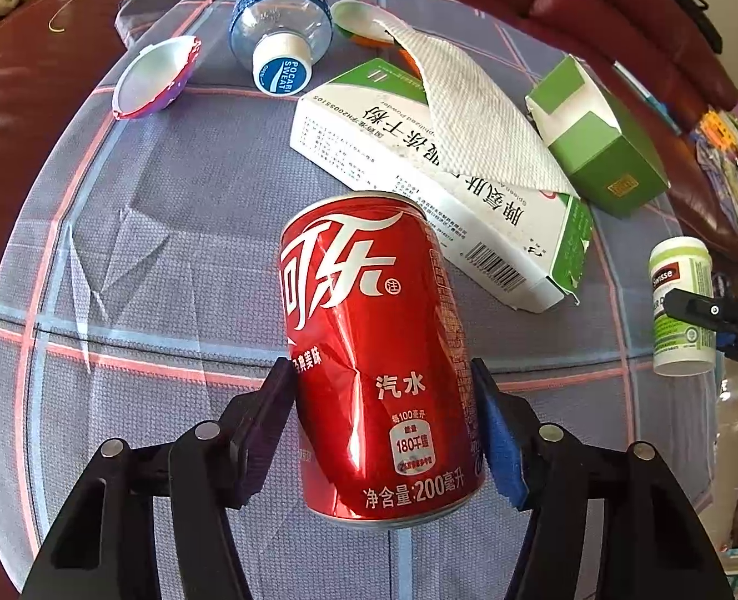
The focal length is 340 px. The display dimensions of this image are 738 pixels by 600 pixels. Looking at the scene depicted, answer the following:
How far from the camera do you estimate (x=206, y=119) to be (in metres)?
0.159

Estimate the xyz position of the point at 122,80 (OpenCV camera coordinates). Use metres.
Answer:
(-0.151, -0.129, 0.133)

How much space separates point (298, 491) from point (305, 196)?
0.432 feet

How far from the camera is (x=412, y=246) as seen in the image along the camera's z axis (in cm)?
10.0

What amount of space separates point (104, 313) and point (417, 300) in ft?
0.424

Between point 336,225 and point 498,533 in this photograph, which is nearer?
point 336,225

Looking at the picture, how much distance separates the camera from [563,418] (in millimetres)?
157

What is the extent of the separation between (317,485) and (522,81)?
1.234ft

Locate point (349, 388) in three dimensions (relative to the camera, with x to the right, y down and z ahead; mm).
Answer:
(-5, 24, 89)

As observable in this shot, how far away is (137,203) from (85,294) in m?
0.051

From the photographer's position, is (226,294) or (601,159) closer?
(226,294)

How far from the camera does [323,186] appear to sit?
0.535 feet

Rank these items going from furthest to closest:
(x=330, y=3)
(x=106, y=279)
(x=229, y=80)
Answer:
(x=330, y=3) > (x=229, y=80) > (x=106, y=279)

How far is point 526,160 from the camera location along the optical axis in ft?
0.513

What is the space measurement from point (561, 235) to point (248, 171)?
16.2 cm

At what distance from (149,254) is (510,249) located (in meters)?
0.162

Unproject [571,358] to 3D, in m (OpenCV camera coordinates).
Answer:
(0.116, 0.035, 0.171)

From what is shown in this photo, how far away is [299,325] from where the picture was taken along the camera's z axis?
10.3cm

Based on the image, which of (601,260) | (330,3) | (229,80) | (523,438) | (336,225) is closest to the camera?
(523,438)

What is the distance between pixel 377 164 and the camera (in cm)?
14.6

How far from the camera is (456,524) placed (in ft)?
0.410

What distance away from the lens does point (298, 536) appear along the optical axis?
0.109 m
